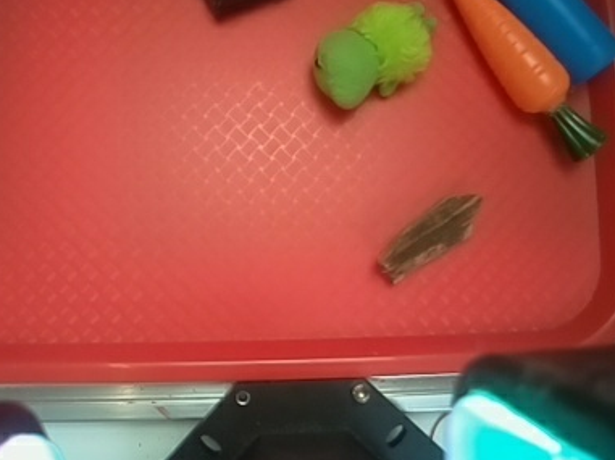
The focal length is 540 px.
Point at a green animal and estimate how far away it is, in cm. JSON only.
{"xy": [372, 55], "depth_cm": 27.6}
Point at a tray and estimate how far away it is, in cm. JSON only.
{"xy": [96, 223], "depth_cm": 29.3}
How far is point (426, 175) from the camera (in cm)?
29.8
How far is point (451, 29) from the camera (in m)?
0.302
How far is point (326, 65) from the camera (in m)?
0.278
